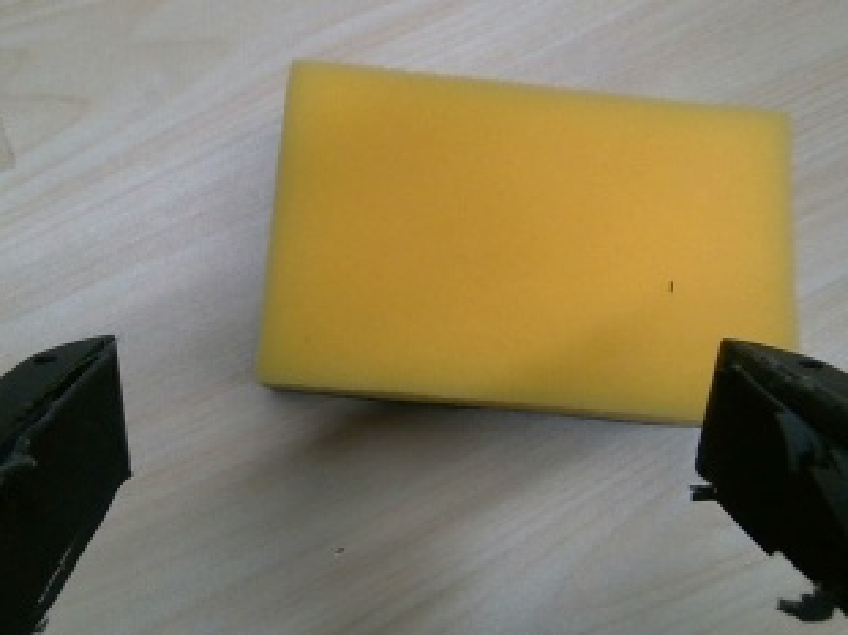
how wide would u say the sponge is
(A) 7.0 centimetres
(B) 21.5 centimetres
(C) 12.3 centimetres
(A) 7.0 centimetres
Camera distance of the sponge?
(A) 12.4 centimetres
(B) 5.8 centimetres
(A) 12.4 centimetres
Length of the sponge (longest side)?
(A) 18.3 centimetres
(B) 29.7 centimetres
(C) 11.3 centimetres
(C) 11.3 centimetres
